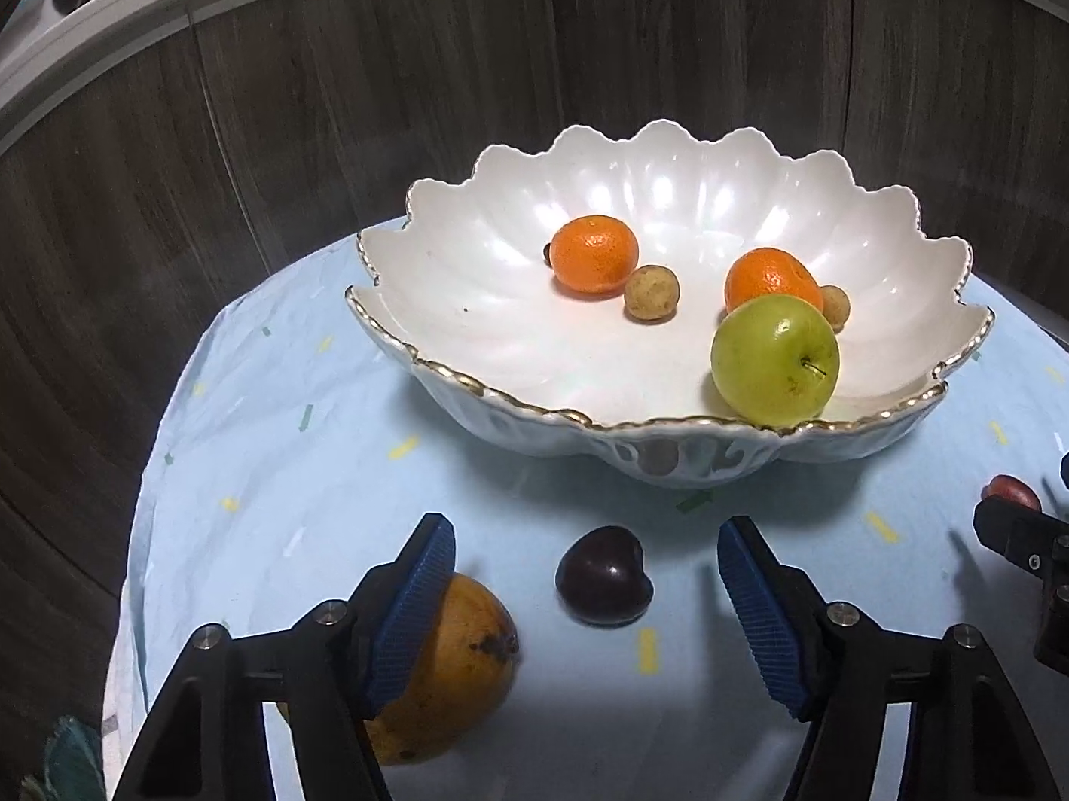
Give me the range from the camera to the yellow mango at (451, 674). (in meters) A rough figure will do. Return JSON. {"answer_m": 0.09}
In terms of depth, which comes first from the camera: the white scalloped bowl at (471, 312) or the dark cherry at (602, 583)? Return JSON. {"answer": "dark cherry"}
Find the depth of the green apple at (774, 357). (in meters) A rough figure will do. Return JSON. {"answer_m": 0.14}
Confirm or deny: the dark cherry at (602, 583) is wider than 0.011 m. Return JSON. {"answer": true}
